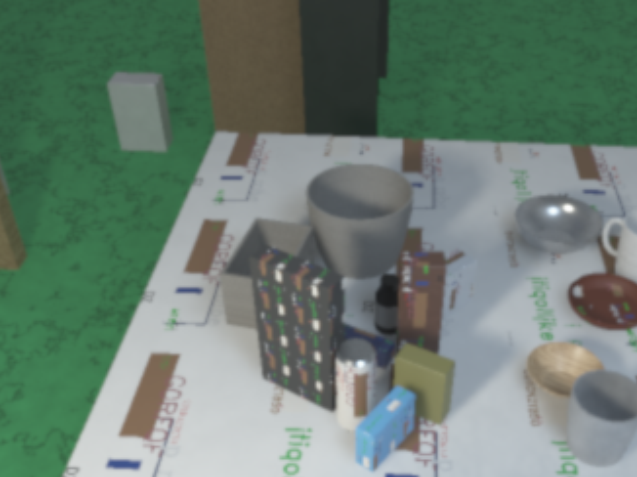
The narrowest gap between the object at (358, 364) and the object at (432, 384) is 1.2 inches.
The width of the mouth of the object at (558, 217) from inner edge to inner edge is 6.0 inches.
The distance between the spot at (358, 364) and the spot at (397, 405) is 3.2 inches.
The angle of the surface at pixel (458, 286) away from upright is 1 deg.
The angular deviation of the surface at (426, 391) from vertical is 0 deg.
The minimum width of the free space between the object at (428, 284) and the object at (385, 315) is 1.0 inches.
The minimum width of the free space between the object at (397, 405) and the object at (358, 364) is 0.8 inches.
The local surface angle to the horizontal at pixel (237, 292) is 90 deg.
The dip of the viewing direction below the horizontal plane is 35 deg.
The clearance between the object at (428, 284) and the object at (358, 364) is 4.2 inches.
